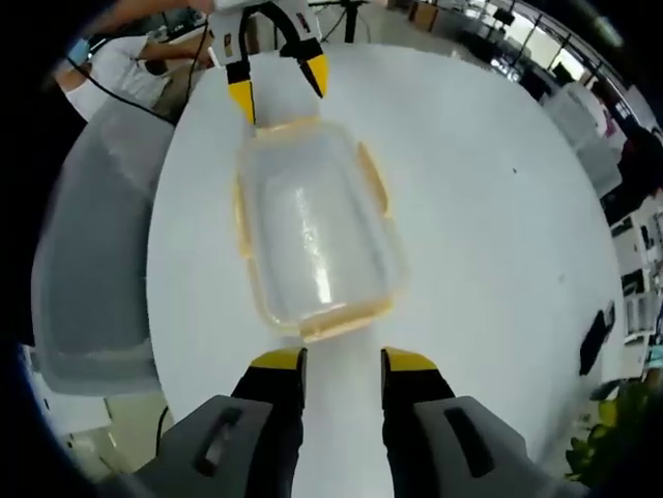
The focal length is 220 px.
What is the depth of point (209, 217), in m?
0.223
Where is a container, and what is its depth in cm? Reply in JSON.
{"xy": [321, 248], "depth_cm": 21.8}
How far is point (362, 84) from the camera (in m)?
0.311
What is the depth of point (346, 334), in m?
0.196
